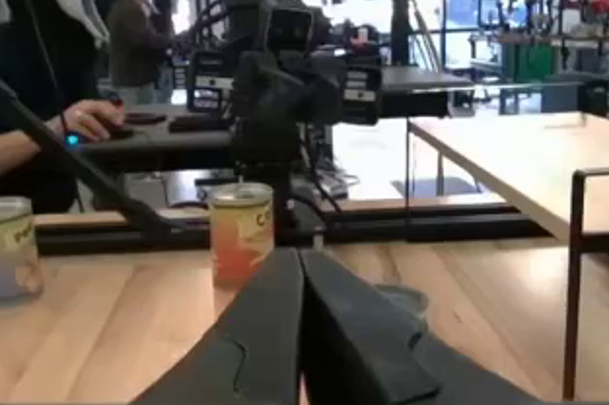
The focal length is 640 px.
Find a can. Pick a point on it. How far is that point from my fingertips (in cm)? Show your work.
Where the fingertips would meet: pixel (308, 272), depth ≈ 10.9 cm
Can: pixel (242, 207), depth ≈ 58.5 cm
Ahead = object depth - fingertip depth = 58.5 - 10.9 = 47.6 cm
Right of the fingertips ≈ -1.5 cm
Down from the fingertips ≈ 2.1 cm
Distance = sqrt(ahead^2 + right^2 + down^2) = sqrt(47.6^2 + (-1.5)^2 + 2.1^2) = 47.7 cm
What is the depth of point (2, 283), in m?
0.632
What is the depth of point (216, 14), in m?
0.636
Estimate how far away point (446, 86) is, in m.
1.161
